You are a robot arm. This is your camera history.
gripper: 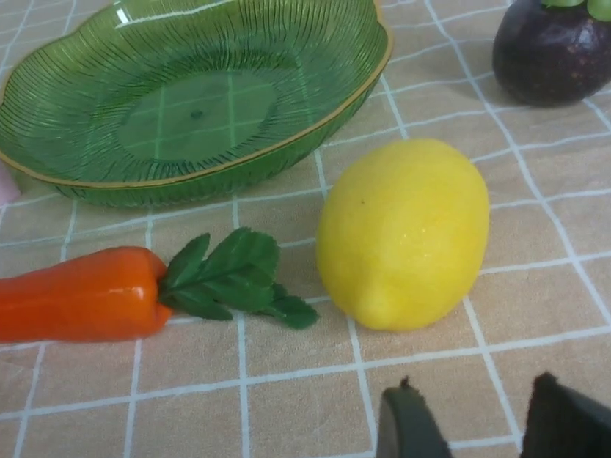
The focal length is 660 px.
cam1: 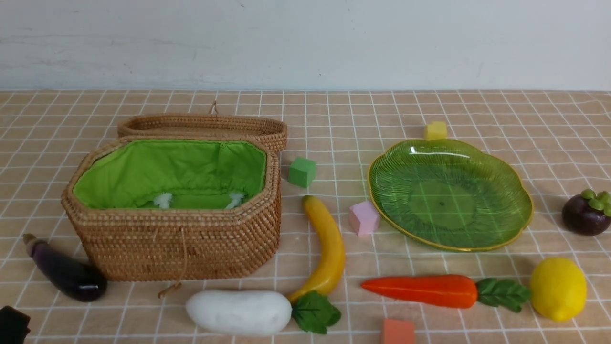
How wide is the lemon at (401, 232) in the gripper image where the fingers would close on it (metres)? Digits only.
0.064
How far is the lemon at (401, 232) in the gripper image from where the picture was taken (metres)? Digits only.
0.236
